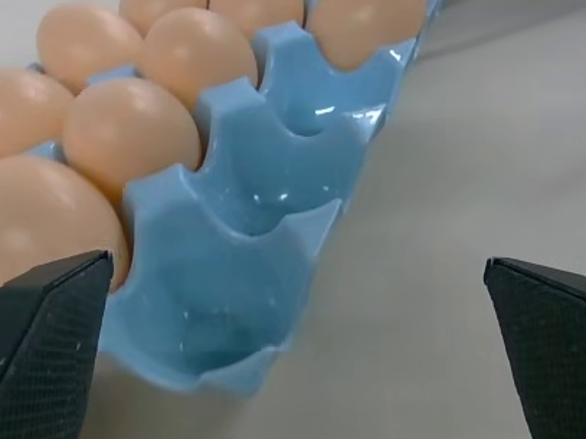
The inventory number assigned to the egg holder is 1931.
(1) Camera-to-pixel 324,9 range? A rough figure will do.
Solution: 208 mm.
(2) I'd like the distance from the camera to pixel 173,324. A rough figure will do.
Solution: 145 mm.
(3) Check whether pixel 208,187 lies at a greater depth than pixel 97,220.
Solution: Yes.
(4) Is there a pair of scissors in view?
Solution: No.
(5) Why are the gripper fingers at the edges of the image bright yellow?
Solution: The gripper fingers are not yellow; they are black.
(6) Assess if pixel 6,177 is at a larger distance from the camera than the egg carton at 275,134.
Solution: No.
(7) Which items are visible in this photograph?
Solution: Brown eggs, a blue egg tray, and two black gripper fingers.
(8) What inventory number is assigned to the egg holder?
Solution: 1931
